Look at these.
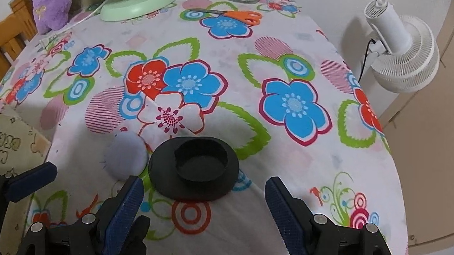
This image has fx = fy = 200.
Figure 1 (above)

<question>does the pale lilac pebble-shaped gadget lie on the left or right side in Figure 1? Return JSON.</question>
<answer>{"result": "left"}</answer>
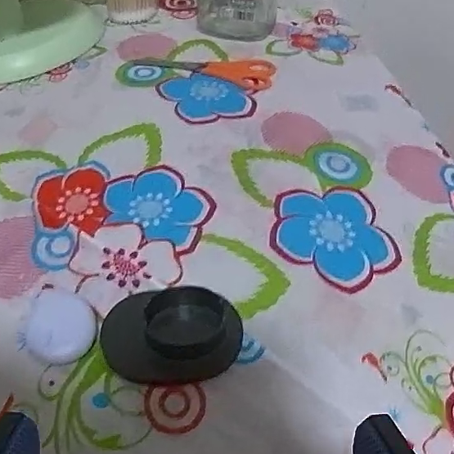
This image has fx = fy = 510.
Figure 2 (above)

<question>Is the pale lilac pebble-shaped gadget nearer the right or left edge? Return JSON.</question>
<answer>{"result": "left"}</answer>
